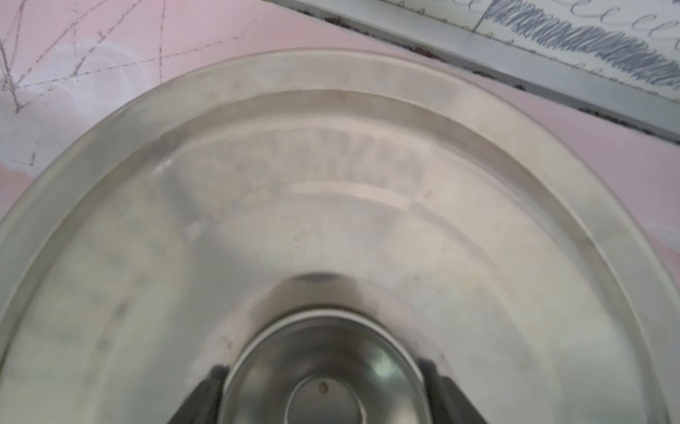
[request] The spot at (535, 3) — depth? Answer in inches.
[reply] The spot at (535, 3) sits about 8.9 in away.
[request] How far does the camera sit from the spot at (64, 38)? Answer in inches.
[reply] 9.4 in.
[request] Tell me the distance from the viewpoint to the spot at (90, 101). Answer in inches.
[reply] About 9.3 in.
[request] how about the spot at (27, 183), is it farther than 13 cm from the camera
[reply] yes
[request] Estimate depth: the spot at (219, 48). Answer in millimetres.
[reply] Close to 243 mm.
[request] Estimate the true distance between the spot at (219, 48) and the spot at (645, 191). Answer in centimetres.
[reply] Best guess: 31.1 cm.
